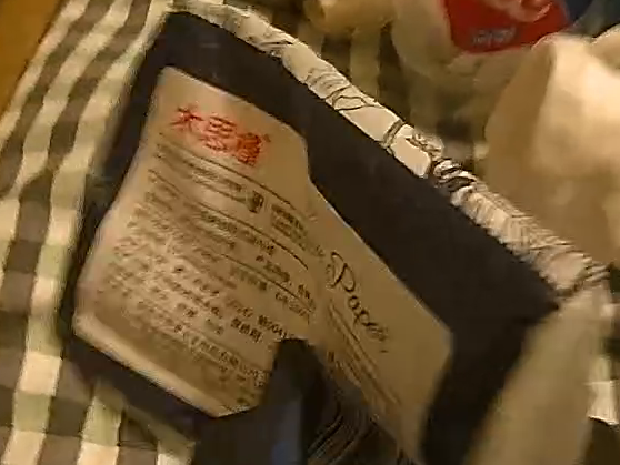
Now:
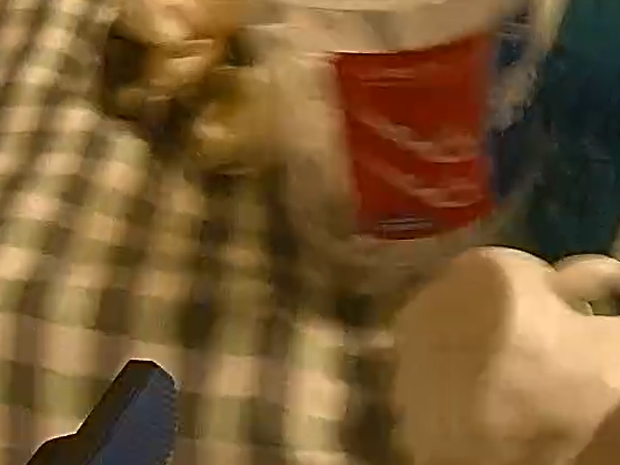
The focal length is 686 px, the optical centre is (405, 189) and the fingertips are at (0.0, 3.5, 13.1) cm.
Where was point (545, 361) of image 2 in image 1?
[583, 108]
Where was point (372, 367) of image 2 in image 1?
[472, 168]
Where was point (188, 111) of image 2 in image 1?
out of view
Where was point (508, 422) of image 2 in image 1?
[557, 162]
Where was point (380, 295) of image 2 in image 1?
[478, 114]
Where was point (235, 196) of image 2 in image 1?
[352, 55]
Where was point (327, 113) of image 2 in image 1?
out of view
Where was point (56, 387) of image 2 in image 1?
[198, 195]
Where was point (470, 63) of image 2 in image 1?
out of view
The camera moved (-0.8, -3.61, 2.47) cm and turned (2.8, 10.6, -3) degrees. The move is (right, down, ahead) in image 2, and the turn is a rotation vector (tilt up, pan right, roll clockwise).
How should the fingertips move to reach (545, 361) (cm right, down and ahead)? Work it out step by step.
Match in image 1: (583, 108)
Lens distortion: small
Without the rotation = (583, 108) rotated by (-2.8, -10.6, 3) degrees = (455, 150)
Parallax in y = 150 − 361 = -211 px
Pixels from centre = 150 − 189 = -39 px
Depth = (focal length × move down − pixels from centre × move ahead) ÷ parallax = (686 × (-3.61) − (-39) × 2.47) ÷ (-211) = (-2476.46 − (-96.33)) ÷ (-211) = -2380.13 ÷ (-211) = 11.3 cm
Right of the camera = (x − centre x) × depth ÷ focal length = (545 − 405) × 11.3 ÷ 686 = 2.3 cm
Down from the camera = (y − centre y) × depth ÷ focal length = (361 − 189) × 11.3 ÷ 686 = 2.8 cm
Offset = (right, down, depth) − fingertips = (2.3, 2.8, 11.3) − (0.0, 3.5, 13.1) = (2.3, -0.7, -1.8) cm
Between the fingers? maybe
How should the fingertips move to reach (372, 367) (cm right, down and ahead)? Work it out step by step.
Match in image 1: (472, 168)
Lens distortion: small
Without the rotation = (472, 168) rotated by (-2.8, -10.6, 3) degrees = (345, 202)
Parallax in y = 202 − 367 = -165 px
Pixels from centre = 202 − 189 = 13 px
Depth = (focal length × move down − pixels from centre × move ahead) ÷ parallax = (686 × (-3.61) − 13 × 2.47) ÷ (-165) = (-2476.46 − 32.11) ÷ (-165) = -2508.57 ÷ (-165) = 15.2 cm
Right of the camera ≈ -0.7 cm
Down from the camera ≈ 4.1 cm
Offset = (right, down, depth) − fingertips = (-0.7, 4.1, 15.2) − (0.0, 3.5, 13.1) = (-0.7, 0.6, 2.1) cm
Between the fingers? no
